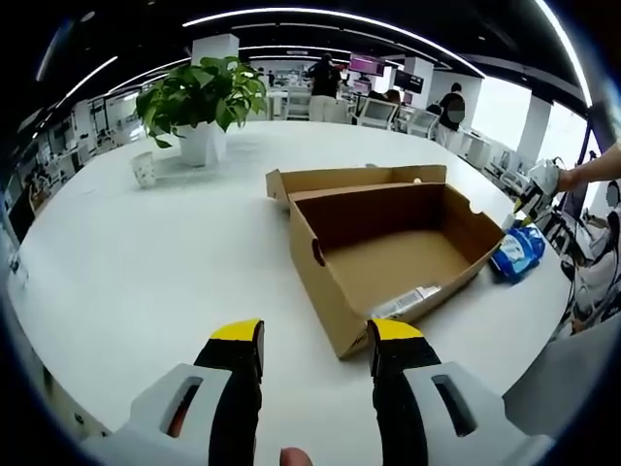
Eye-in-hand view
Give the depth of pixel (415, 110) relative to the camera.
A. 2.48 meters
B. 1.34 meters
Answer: A.
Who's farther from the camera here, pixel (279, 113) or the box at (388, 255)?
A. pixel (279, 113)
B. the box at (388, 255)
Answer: A.
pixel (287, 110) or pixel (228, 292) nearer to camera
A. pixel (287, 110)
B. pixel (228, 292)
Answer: B.
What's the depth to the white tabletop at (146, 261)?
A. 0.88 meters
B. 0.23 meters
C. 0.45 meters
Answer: B.
